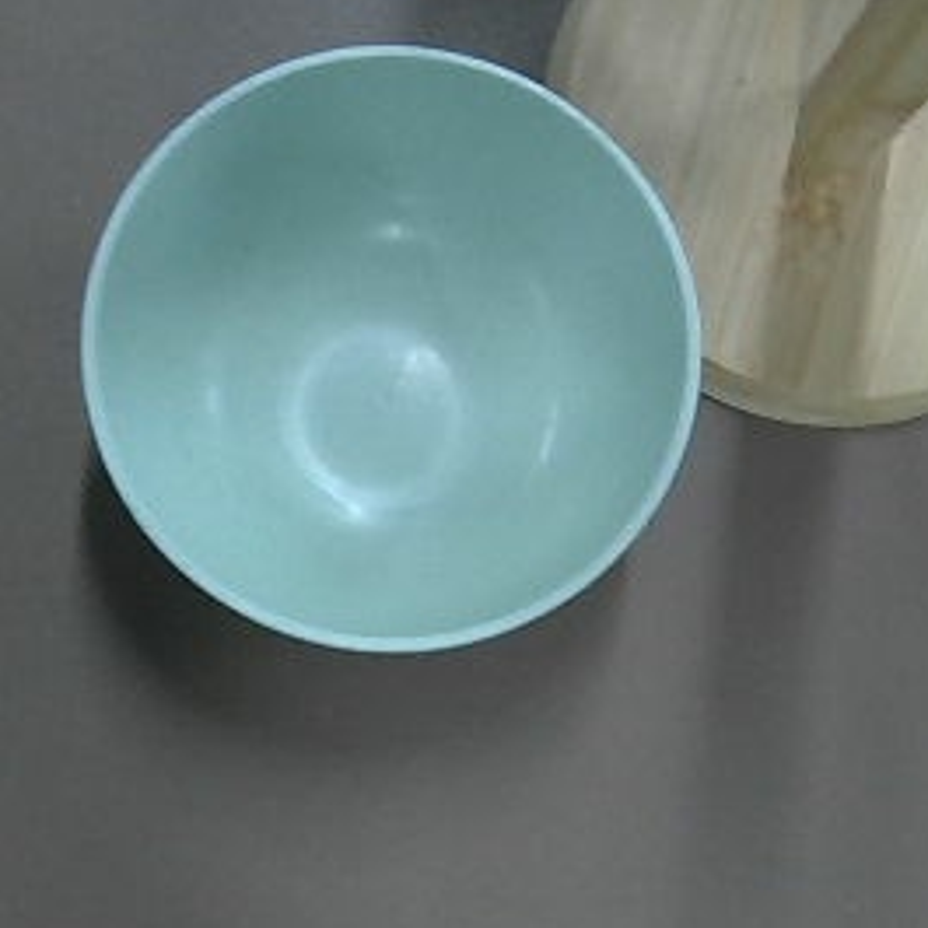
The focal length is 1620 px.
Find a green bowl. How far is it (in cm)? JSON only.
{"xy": [390, 313], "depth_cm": 39.9}
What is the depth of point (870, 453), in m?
0.413
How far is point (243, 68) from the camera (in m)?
0.412
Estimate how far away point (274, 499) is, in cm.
39.1
